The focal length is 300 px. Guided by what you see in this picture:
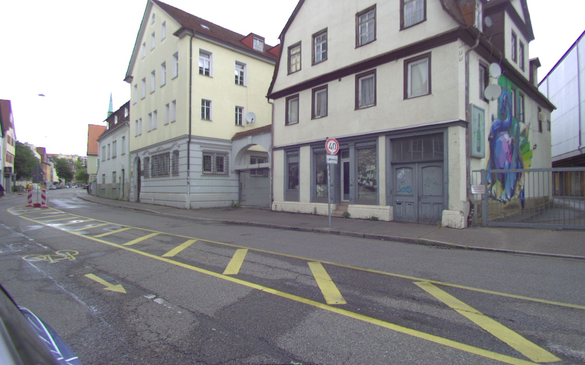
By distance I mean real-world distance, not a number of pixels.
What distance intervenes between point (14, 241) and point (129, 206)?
1555 centimetres

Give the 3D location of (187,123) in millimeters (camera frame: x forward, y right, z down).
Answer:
(18924, -6229, -3520)

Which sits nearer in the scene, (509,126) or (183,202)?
(509,126)

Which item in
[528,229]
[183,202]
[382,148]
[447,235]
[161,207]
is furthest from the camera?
[161,207]

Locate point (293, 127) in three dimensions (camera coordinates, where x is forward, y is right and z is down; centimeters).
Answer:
(1661, 28, -287)

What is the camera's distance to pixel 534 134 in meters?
17.3

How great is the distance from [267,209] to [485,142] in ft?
39.6

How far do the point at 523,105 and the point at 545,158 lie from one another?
509 centimetres

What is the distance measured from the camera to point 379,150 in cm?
1284

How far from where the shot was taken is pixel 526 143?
16.2 meters

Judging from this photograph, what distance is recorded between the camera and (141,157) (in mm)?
25511

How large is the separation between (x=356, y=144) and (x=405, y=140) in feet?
7.22

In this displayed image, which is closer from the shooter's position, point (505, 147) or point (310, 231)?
point (310, 231)

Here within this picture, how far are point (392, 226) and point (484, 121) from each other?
5253mm

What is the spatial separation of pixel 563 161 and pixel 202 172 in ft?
150

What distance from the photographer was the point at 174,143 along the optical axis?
20454mm

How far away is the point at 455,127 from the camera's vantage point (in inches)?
417

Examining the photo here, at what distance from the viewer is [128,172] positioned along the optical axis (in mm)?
28201

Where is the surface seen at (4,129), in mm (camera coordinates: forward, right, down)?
(44745, -41684, -7403)

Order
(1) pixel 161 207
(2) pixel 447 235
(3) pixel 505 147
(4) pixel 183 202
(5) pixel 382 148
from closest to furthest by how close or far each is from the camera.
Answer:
1. (2) pixel 447 235
2. (5) pixel 382 148
3. (3) pixel 505 147
4. (4) pixel 183 202
5. (1) pixel 161 207

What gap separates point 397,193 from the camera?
12424 mm

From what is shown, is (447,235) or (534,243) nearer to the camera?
(534,243)

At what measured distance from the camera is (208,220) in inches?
577
